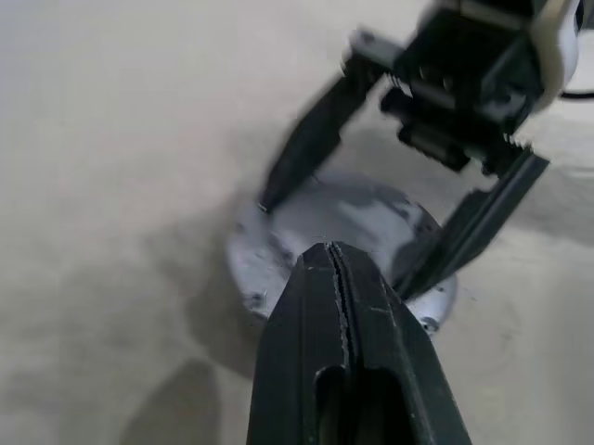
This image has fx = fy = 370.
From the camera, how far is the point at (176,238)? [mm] About 188 mm.
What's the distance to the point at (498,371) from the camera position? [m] Approximately 0.149 m.
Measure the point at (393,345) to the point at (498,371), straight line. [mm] About 117 mm apart.
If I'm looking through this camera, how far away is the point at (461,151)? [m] The point at (461,151) sits about 0.153 m away.
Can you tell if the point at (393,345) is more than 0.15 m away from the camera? No.
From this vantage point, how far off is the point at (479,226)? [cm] Its depth is about 12.4 cm.
